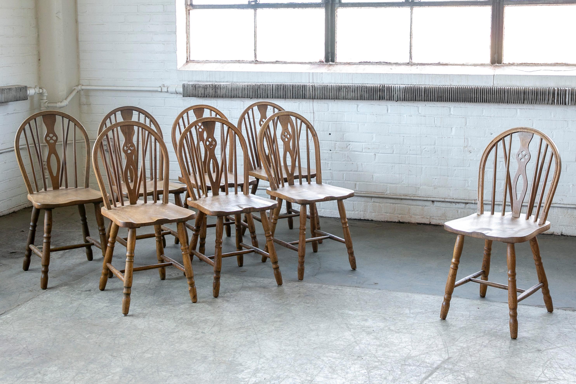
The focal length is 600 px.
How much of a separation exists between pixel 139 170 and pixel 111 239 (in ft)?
6.60

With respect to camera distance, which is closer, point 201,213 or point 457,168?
point 201,213

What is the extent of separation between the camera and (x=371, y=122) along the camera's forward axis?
4328 mm

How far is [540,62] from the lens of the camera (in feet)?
13.7

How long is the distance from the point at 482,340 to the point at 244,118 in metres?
2.10

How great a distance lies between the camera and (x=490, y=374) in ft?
7.39

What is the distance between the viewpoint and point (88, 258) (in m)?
3.57

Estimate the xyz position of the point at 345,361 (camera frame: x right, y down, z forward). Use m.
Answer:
(0.23, 0.67, 2.36)

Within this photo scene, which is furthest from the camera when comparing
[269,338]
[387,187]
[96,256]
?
[387,187]

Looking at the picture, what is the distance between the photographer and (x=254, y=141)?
4020 millimetres

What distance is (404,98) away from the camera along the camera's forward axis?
420 cm

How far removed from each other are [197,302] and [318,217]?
1.37 m

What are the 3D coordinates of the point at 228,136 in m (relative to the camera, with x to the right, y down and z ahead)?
(-0.36, -0.33, 3.64)

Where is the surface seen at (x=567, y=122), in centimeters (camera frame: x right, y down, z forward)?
(183, -45, 393)

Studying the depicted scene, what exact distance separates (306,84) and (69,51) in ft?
6.41

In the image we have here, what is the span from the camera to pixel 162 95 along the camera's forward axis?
15.5 ft

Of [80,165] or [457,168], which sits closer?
[457,168]

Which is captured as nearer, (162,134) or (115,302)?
(115,302)

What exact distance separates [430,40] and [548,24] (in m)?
0.79

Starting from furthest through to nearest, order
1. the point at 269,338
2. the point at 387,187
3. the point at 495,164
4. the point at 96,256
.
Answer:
1. the point at 387,187
2. the point at 96,256
3. the point at 495,164
4. the point at 269,338

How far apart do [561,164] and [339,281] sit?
1896mm

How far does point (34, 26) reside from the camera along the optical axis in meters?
4.72

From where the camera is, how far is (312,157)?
4461 millimetres
